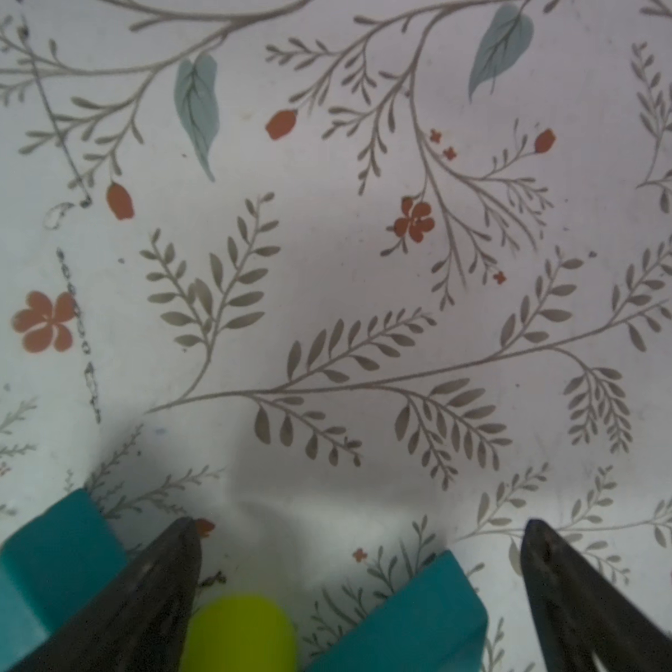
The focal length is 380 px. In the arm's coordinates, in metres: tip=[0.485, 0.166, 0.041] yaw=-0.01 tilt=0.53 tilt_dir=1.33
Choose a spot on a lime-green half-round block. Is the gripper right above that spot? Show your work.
Lime-green half-round block: pixel (240, 635)
Going straight down, the gripper lands at: (354, 509)
Offset right in the image: about -0.031 m
Offset up in the image: about -0.024 m
Image right, in the arm's axes = (cos(yaw), sin(yaw)) = (cos(-0.01), sin(-0.01)) = (1.000, -0.010)
Image up, in the arm's axes = (-sin(yaw), cos(yaw)) = (0.010, 1.000)
Move = offset right * image right + offset up * image up = -0.031 * (1.000, -0.010) + (-0.024) * (0.010, 1.000) = (-0.031, -0.024) m
Goal = tip + move = (0.485, 0.166) + (-0.031, -0.024) = (0.454, 0.142) m
Distance to move = sqrt((-0.031)^2 + (-0.024)^2) = 0.039 m
Lined up (within 0.02 m)? 0.039 >= 0.02, so no
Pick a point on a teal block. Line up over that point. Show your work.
Teal block: pixel (61, 558)
Going straight down, the gripper lands at: (354, 509)
Offset right in the image: about -0.070 m
Offset up in the image: about 0.000 m
Image right, in the arm's axes = (cos(yaw), sin(yaw)) = (cos(-0.01), sin(-0.01)) = (1.000, -0.010)
Image up, in the arm's axes = (-sin(yaw), cos(yaw)) = (0.010, 1.000)
Move = offset right * image right + offset up * image up = -0.070 * (1.000, -0.010) + 0.000 * (0.010, 1.000) = (-0.070, 0.001) m
Goal = tip + move = (0.485, 0.166) + (-0.070, 0.001) = (0.415, 0.167) m
Distance to move = sqrt((-0.070)^2 + 0.001^2) = 0.070 m
Lined up before moving (within 0.02 m)? 0.070 >= 0.02, so no
